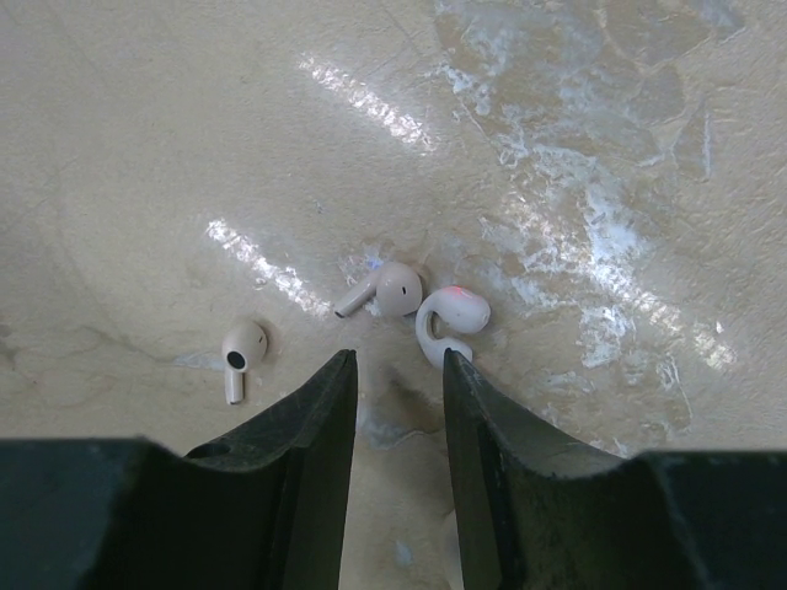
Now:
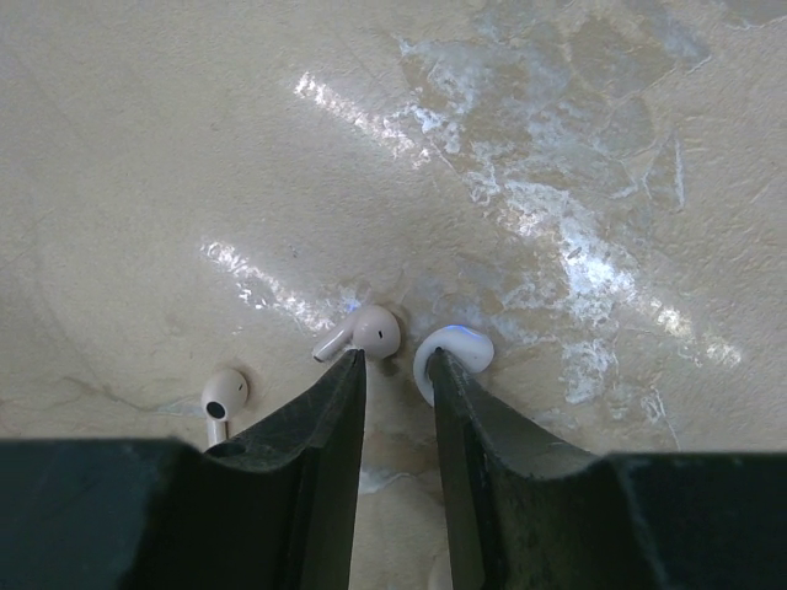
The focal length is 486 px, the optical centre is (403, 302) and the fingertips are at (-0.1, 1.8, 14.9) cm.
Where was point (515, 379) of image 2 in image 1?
[534, 341]
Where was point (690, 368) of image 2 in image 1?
[706, 336]
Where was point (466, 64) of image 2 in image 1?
[500, 26]
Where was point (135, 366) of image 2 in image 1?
[154, 318]
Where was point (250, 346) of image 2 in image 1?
[271, 300]
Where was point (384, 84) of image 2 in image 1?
[417, 43]
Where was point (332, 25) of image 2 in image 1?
out of view
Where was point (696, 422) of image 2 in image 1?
[709, 389]
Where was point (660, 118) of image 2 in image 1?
[691, 88]
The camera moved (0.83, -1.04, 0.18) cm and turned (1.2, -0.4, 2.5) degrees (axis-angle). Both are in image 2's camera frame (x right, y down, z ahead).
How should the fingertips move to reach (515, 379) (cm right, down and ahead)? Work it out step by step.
Same point in image 1: (534, 341)
Lens distortion: small
Corrected for the turn = (534, 341) rotated by (-1.2, 0.4, -2.5) degrees = (540, 345)
Disparity in y = 345 - 379 = -34 px
Pixels from centre = 345 - 302 = 43 px
Depth = (focal length * move down - pixels from centre * move ahead) / disparity = (486 * (-1.04) - 43 * 0.18) / (-34) = (-505.44 - 7.74) / (-34) = -513.18 / (-34) = 15.1 cm
Right of the camera = (x - centre x) * depth / focal length = (515 - 403) * 15.1 / 486 = 3.5 cm
Down from the camera = (y - centre y) * depth / focal length = (379 - 302) * 15.1 / 486 = 2.4 cm
From the fingertips = (right, down, depth) - fingertips = (3.5, 2.4, 15.1) - (-0.1, 1.8, 14.9) = (3.6, 0.6, 0.2) cm
Between the fingers? maybe
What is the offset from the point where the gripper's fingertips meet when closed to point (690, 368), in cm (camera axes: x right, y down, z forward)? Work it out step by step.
Same point in image 1: (706, 336)
Lens distortion: small
Corrected for the turn = (706, 336) rotated by (-1.2, 0.4, -2.5) degrees = (713, 333)
Disparity in y = 333 - 368 = -35 px
Pixels from centre = 333 - 302 = 31 px
Depth = (focal length * move down - pixels from centre * move ahead) / disparity = (486 * (-1.04) - 31 * 0.18) / (-35) = (-505.44 - 5.58) / (-35) = -511.02 / (-35) = 14.6 cm
Right of the camera = (x - centre x) * depth / focal length = (690 - 403) * 14.6 / 486 = 8.6 cm
Down from the camera = (y - centre y) * depth / focal length = (368 - 302) * 14.6 / 486 = 2.0 cm
From the fingertips = (right, down, depth) - fingertips = (8.6, 2.0, 14.6) - (-0.1, 1.8, 14.9) = (8.7, 0.2, -0.3) cm
Between the fingers? no
